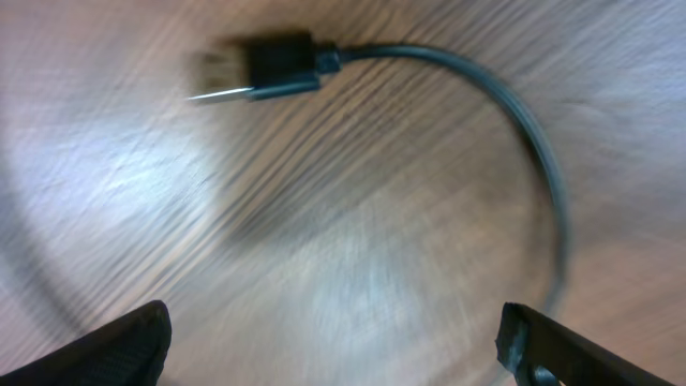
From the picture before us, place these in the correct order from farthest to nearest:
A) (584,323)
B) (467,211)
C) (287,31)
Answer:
1. (584,323)
2. (467,211)
3. (287,31)

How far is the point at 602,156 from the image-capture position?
10.1cm

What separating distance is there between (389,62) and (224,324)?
110 mm

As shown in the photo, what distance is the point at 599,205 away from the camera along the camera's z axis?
0.109m

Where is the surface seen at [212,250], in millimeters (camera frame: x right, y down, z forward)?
(-43, 20, 117)

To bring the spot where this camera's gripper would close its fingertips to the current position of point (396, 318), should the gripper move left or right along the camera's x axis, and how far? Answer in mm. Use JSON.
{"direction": "right", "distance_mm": 22}

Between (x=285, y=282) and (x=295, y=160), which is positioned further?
(x=285, y=282)

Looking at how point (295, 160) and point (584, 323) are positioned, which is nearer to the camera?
point (295, 160)

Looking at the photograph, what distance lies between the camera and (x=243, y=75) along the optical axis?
0.091 m

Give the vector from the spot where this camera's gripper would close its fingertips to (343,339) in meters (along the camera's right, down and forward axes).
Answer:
(0.002, 0.023, 0.041)

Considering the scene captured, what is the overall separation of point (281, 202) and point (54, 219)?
75 millimetres

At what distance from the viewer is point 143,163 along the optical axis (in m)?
0.103

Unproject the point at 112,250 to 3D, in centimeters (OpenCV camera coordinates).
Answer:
(-7.7, 2.0, 11.7)

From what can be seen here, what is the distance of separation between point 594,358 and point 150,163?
11.8 cm

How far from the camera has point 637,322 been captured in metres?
0.132

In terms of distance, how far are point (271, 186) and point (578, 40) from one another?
0.298 feet

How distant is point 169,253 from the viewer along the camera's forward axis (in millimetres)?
118

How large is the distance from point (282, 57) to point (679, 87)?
0.346 feet

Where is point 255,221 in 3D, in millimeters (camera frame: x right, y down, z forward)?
(-27, 9, 112)

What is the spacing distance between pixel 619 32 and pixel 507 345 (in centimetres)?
8.6

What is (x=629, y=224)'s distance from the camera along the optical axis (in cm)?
11.2

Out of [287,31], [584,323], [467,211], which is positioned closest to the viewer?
[287,31]

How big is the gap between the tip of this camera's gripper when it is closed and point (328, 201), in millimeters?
35

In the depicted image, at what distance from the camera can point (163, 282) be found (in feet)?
0.405

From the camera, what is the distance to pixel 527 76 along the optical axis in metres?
0.091

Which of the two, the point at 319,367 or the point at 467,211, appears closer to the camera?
the point at 467,211

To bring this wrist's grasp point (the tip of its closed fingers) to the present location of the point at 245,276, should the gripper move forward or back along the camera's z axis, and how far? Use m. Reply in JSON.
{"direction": "forward", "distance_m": 0.027}
